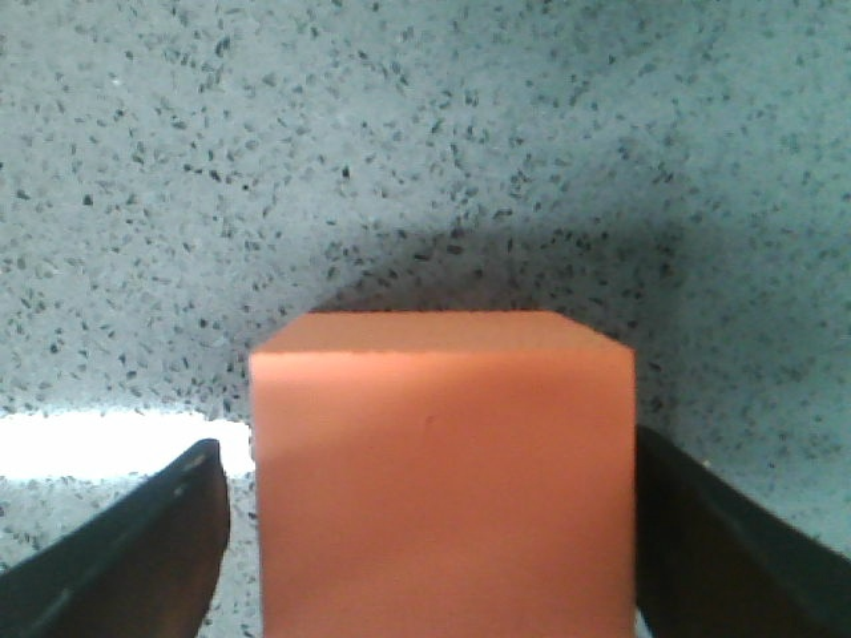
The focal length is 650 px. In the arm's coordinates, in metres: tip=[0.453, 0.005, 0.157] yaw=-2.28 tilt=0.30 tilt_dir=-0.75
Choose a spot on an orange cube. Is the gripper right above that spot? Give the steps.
Orange cube: pixel (444, 455)
Spot straight below the gripper: (438, 483)
Error right in the picture: about 0.001 m
Error up in the picture: about 0.010 m
Picture right, in the arm's axes = (cos(yaw), sin(yaw)) = (cos(-2.28), sin(-2.28)) = (-0.651, -0.759)
Picture up, in the arm's axes = (-sin(yaw), cos(yaw)) = (0.759, -0.651)
Move = error right * picture right + error up * picture up = 0.001 * (-0.651, -0.759) + 0.010 * (0.759, -0.651) = (0.007, -0.007) m
New position = tip + move = (0.453, 0.005) + (0.007, -0.007) = (0.460, -0.002) m
Length of the move = sqrt(0.007^2 + (-0.007)^2) = 0.010 m
Lined up (within 0.02 m)? 0.010 < 0.02, so yes
